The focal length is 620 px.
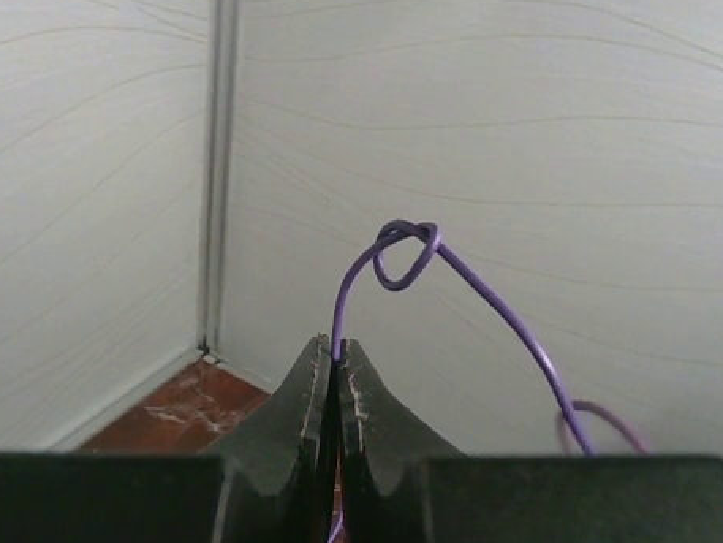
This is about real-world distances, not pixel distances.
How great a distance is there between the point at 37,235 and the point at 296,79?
374 mm

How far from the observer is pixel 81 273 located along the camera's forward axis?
2.497 feet

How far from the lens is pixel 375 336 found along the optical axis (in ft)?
3.03

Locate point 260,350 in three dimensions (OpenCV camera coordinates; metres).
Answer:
(-0.174, 0.135, 1.057)

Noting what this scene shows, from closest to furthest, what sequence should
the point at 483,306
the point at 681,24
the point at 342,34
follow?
1. the point at 681,24
2. the point at 342,34
3. the point at 483,306

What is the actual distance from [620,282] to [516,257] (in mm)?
121

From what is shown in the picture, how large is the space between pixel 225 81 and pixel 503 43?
382mm

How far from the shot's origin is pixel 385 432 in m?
0.09

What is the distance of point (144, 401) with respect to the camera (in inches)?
36.32

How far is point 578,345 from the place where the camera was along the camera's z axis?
2.542ft

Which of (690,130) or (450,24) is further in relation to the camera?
(450,24)

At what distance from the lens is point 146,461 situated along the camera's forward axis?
0.110 feet

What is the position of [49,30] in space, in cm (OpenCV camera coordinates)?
(-31.0, -23.9, 59.7)

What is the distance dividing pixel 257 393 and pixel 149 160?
0.40 metres

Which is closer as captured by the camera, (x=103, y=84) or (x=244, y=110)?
(x=103, y=84)

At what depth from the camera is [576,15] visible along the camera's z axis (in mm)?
633

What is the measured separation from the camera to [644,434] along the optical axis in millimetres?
782

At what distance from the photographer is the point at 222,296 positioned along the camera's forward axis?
1.05 m

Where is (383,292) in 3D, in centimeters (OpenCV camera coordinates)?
(3.0, 2.9, 88.2)

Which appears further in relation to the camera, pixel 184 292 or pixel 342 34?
pixel 184 292

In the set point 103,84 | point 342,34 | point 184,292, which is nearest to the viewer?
point 103,84

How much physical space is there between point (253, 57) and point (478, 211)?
364 mm

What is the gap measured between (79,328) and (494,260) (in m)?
0.54
